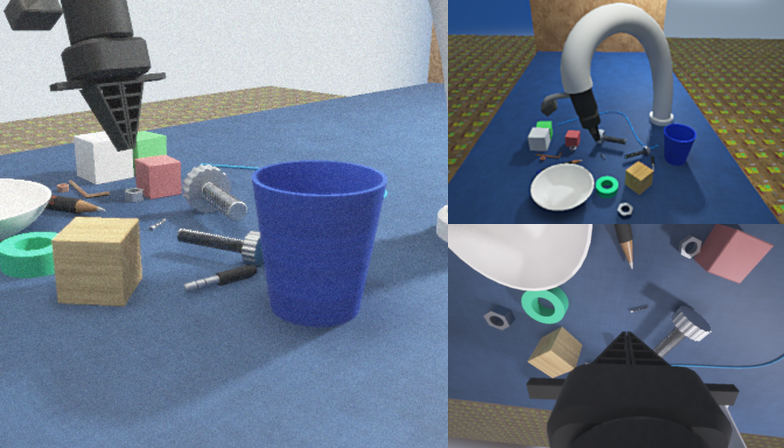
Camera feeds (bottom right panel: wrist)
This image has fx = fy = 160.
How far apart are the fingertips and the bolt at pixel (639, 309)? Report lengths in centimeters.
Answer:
7.9 cm.
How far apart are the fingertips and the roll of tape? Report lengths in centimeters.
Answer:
14.1 cm.
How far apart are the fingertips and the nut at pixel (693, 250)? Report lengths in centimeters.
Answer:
12.3 cm.
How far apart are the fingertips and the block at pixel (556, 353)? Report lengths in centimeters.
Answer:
12.0 cm.
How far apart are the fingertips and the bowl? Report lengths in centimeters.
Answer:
17.0 cm.
